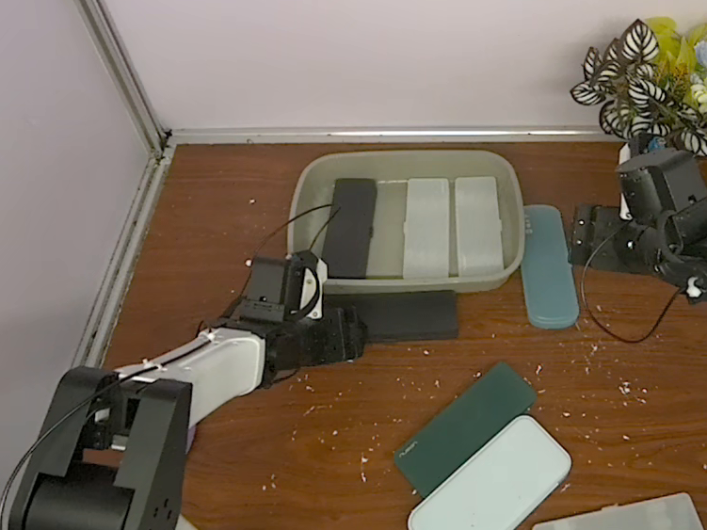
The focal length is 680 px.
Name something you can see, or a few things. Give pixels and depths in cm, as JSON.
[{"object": "teal blue pencil case", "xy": [549, 268], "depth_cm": 104.0}, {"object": "dark green pencil case", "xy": [486, 410], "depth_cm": 89.8}]
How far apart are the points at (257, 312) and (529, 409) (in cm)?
38.9
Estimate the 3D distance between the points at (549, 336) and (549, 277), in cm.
9.3
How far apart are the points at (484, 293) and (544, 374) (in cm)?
14.8
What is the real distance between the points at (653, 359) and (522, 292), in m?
0.205
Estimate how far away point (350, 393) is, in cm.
93.1
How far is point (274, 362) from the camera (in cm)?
69.8
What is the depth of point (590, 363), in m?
0.954
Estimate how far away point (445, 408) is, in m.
0.898
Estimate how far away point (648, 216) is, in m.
0.600
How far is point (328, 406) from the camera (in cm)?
91.9
